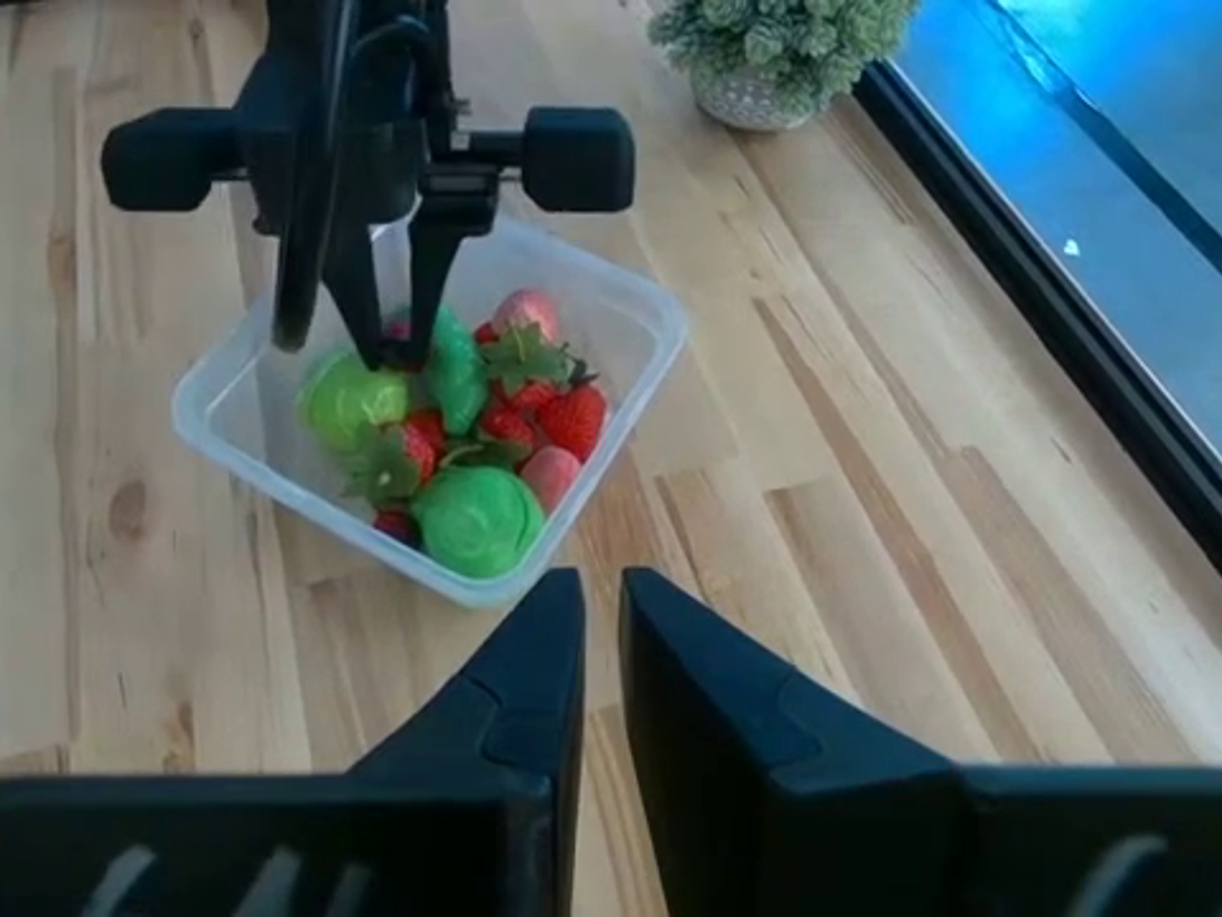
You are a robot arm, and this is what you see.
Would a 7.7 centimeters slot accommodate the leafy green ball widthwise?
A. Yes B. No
A.
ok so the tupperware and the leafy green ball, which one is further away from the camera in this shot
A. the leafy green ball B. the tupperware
B.
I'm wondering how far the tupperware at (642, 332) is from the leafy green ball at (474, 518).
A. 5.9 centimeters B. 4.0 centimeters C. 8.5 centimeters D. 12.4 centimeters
D.
